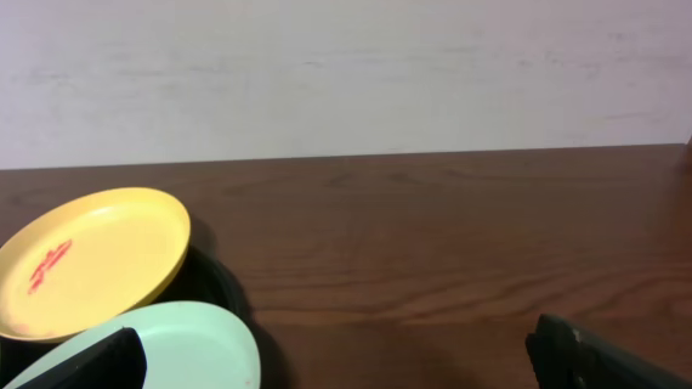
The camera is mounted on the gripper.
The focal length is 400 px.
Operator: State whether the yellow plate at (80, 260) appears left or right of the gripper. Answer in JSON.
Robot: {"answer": "left"}
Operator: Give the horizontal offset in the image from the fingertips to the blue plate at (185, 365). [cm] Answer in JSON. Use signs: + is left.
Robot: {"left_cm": 10.4}
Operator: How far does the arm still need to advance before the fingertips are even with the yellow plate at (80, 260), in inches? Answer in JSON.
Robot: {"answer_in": 9.8}
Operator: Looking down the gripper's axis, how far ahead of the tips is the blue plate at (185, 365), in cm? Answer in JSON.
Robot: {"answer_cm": 14.0}
